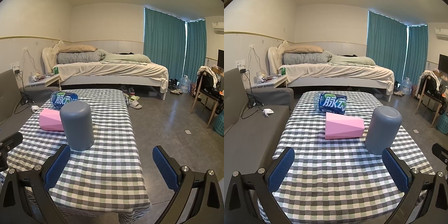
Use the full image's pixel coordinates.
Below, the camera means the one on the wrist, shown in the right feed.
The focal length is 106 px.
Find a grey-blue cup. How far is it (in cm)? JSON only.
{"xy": [383, 130], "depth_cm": 19.8}
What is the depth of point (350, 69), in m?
1.537
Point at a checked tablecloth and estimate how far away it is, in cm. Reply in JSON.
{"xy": [334, 172], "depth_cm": 19.2}
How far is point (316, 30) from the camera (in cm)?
218.2
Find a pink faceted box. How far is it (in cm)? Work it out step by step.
Position in the image: (343, 126)
Opposite edges: (325, 125), (364, 128)
Size in the image = √((364 - 325)² + (128 - 125)²) = 39 px
Actual size ≈ 9.5 cm
Distance = focal length · actual size / size in the image = 106 · 9.5 / 39 = 25.8 cm
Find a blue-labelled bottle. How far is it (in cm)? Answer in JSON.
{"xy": [331, 102], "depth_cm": 35.1}
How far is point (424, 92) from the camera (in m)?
1.317
